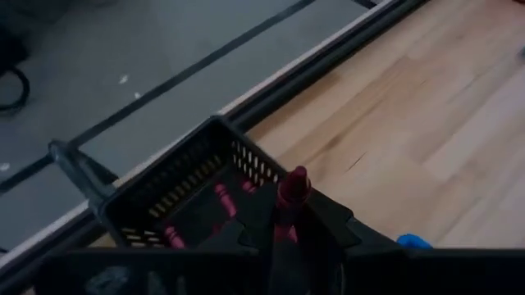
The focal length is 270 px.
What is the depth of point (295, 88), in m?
0.27
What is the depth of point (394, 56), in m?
0.30
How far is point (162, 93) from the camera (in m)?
1.22
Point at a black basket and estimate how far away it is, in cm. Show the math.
Location: (162, 199)
Endpoints: (160, 156), (212, 222)
Span in the image = √((212 − 160)² + (222 − 156)²) = 84 px
True span ≈ 6.9 cm
Depth = focal length × true span ÷ span in the image = 270 × 6.9 ÷ 84 = 22.2 cm
